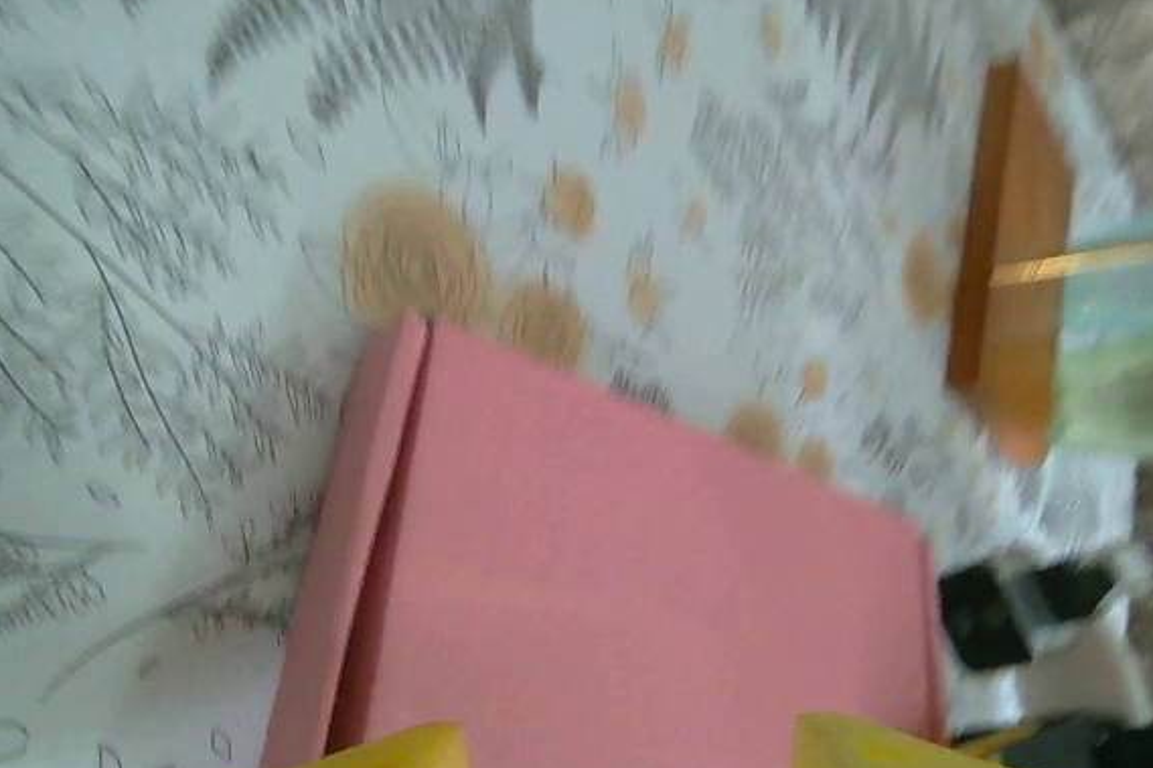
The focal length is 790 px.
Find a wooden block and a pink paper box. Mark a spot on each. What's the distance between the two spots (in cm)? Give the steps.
Wooden block: at (1004, 351), depth ≈ 42.9 cm
Pink paper box: at (554, 568), depth ≈ 18.9 cm
Gap in the image plane ≈ 24.3 cm
Depth gap = 42.9 - 18.9 = 24.0 cm
Straight-line distance = √(gap in the image plane² + depth gap²) = √(24.3² + 24.0²) = 34.2 cm
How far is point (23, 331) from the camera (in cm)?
13.6
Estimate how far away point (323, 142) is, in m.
0.174
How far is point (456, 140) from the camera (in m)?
0.199
